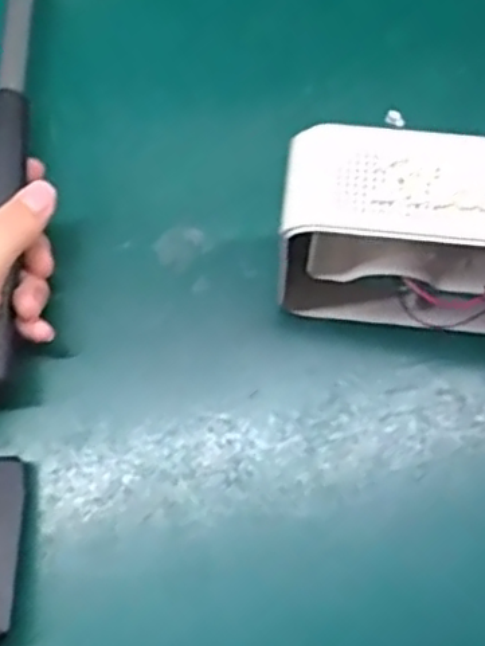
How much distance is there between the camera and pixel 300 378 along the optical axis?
0.365m

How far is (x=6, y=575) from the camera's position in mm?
325

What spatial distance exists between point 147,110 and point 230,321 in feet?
0.370

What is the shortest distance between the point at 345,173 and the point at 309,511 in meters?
0.149

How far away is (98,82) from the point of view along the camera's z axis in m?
0.406

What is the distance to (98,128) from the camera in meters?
0.400

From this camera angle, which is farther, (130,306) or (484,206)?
(130,306)

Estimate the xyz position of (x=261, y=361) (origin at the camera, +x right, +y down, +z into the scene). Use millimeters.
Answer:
(8, 17, 366)

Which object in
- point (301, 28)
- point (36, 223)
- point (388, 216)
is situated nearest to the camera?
point (388, 216)

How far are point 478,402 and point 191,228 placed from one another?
150 millimetres

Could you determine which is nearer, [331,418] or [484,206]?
[484,206]

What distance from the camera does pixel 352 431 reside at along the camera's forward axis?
1.173 feet

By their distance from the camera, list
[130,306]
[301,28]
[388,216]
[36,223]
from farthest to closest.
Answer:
[301,28], [130,306], [36,223], [388,216]

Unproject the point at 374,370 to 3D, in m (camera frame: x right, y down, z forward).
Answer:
(0.057, 0.021, 0.361)

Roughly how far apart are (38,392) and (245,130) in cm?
15.4

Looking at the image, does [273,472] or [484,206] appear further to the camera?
[273,472]

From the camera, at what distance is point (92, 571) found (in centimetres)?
34.7

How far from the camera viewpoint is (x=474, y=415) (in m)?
0.362

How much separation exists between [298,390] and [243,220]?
8.1 cm

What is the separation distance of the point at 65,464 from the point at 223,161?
155 mm

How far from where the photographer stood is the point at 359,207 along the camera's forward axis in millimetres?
281

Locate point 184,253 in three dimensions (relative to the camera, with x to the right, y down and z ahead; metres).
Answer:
(-0.026, -0.031, 0.380)

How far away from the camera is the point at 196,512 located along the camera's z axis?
352 mm
